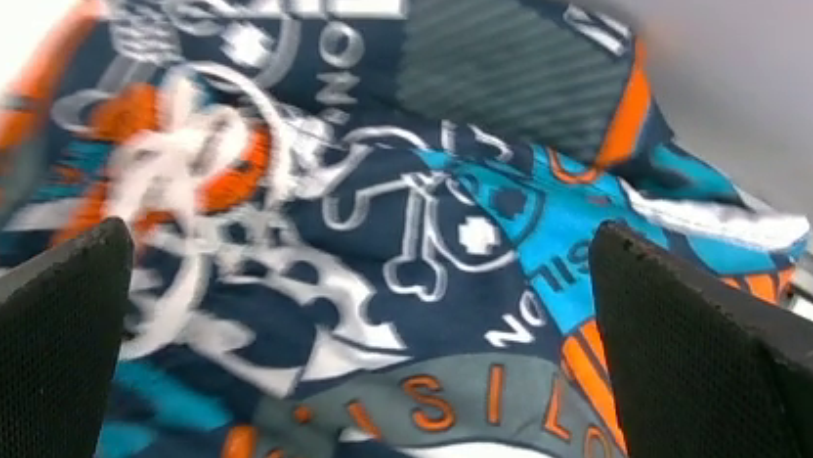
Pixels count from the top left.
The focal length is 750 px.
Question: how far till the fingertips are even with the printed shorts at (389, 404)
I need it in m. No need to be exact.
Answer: 0.03 metres.

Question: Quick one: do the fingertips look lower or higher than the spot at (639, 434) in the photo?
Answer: Higher.

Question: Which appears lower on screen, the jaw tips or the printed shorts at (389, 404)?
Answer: The printed shorts at (389, 404).

